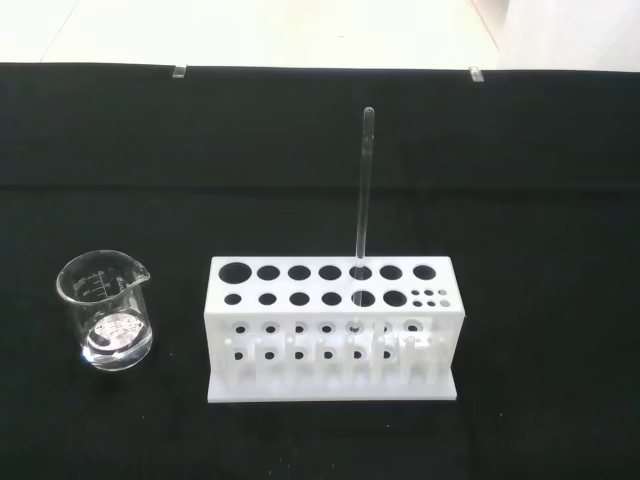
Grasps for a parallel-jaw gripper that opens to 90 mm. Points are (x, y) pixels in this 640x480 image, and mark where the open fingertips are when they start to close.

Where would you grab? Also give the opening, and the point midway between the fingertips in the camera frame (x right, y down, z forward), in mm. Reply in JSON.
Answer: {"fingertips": [[56, 313], [158, 282]], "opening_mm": 90, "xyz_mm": [-195, 52, 561]}

